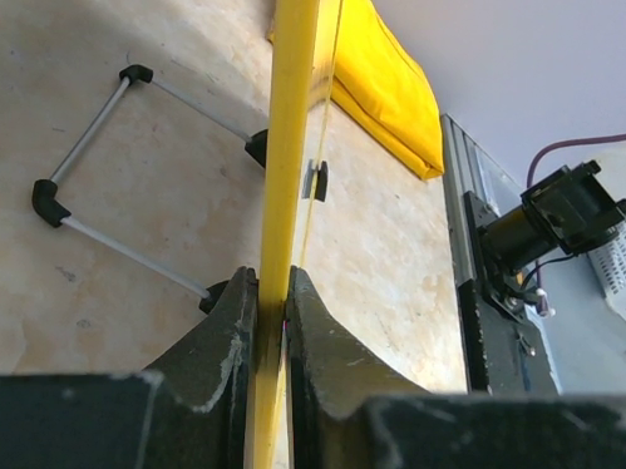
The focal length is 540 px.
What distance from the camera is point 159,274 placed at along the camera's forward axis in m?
0.286

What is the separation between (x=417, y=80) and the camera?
710 mm

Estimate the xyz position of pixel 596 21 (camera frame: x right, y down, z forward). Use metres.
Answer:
(0.390, -0.294, 0.761)

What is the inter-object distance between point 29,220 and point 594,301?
0.852 meters

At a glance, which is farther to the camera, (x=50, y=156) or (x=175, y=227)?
(x=175, y=227)

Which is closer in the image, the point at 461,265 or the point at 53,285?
the point at 53,285

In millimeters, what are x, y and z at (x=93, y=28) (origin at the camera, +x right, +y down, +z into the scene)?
(-153, -143, 358)

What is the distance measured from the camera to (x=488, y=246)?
63.5 centimetres

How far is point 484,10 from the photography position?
0.767 m

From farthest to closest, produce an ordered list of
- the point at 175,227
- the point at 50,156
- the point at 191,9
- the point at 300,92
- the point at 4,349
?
the point at 191,9 > the point at 175,227 > the point at 50,156 > the point at 4,349 > the point at 300,92

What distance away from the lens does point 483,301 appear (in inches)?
22.45

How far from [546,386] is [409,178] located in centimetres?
25.3

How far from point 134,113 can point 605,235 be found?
0.463 metres

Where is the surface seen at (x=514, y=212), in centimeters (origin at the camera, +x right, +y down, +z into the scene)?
(22.6, -2.5, 62.9)

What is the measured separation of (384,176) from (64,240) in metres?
0.384

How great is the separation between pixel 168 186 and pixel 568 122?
0.731m

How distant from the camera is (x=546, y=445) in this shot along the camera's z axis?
0.129 feet

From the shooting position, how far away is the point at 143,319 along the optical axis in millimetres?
263

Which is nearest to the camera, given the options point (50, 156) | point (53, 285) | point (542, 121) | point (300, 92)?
point (300, 92)

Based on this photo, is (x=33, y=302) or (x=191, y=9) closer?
(x=33, y=302)

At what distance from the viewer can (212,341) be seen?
9.6 centimetres

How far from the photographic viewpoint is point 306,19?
0.079 metres

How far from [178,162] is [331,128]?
0.785ft
